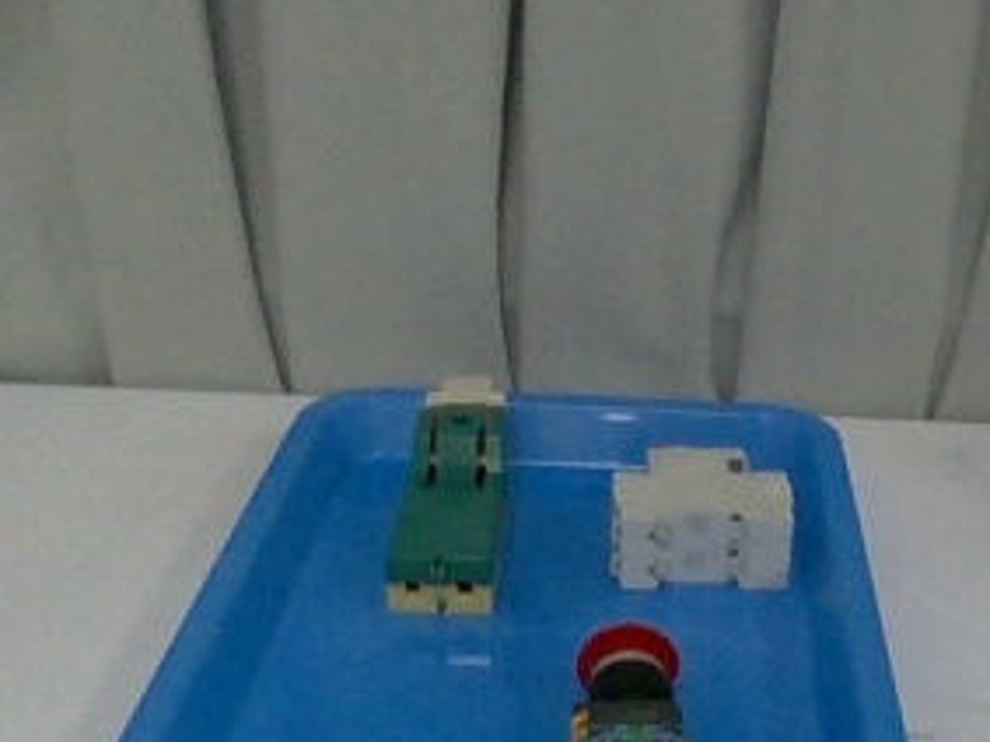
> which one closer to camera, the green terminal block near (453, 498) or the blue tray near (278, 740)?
the blue tray
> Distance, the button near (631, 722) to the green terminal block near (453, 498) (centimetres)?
17.2 centimeters
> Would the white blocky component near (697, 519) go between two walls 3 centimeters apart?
no
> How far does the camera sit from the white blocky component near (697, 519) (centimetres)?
59.2 centimeters
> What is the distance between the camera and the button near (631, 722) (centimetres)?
47.2 centimeters
